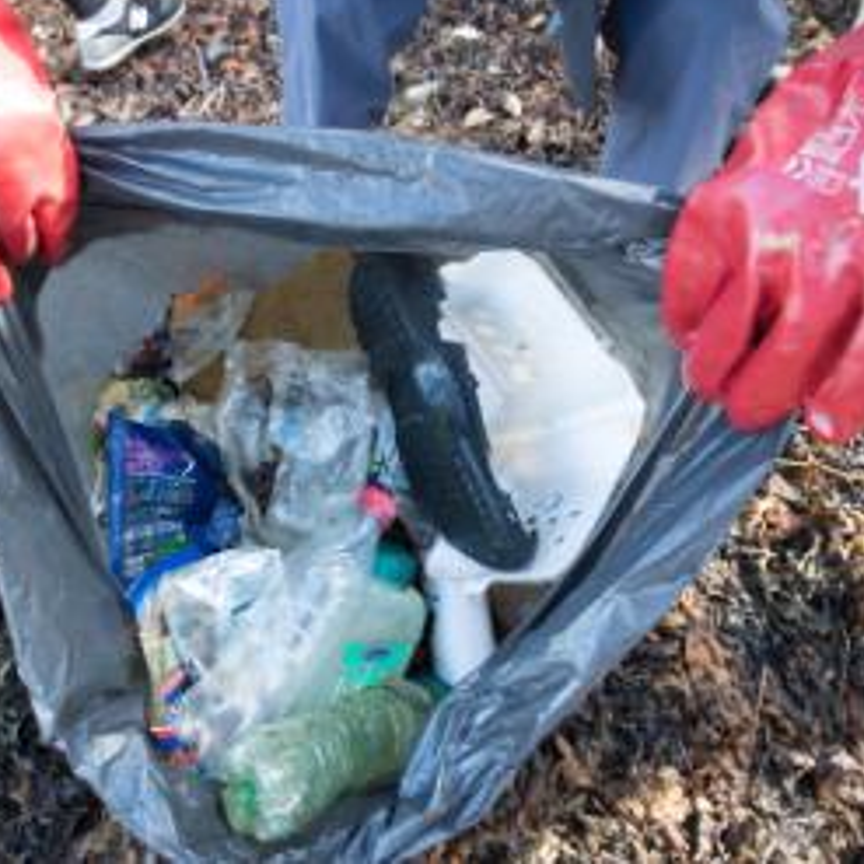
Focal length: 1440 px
Between the green plastic bottle at (320,760) and the red rubber glove at (858,222), the more distant from the lens is the green plastic bottle.
The span of the green plastic bottle at (320,760) from edge to edge is 6 cm.
To grasp the crumpled plastic packaging at (295,438), the gripper must open about 11 cm.
The true width of the plastic bottle at (306,645) is 8 cm.
